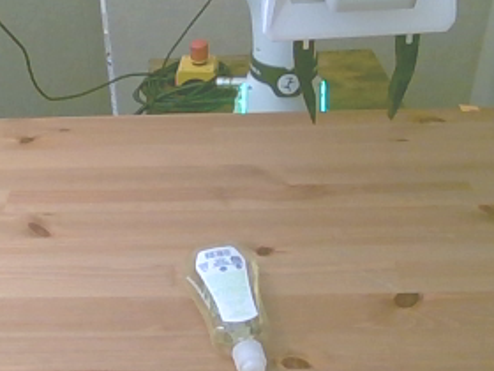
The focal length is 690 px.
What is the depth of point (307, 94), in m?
0.756
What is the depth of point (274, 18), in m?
0.709
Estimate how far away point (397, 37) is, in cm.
72.4
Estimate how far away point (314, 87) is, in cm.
75.2
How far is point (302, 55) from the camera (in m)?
0.735
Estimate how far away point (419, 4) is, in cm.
70.0
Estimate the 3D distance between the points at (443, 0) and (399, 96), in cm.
11.0
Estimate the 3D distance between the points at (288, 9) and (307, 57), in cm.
5.9
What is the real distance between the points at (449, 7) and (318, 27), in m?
0.131
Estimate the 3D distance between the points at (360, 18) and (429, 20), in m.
0.070
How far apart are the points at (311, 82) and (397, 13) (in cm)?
11.2
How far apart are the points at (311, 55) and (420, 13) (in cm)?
11.6
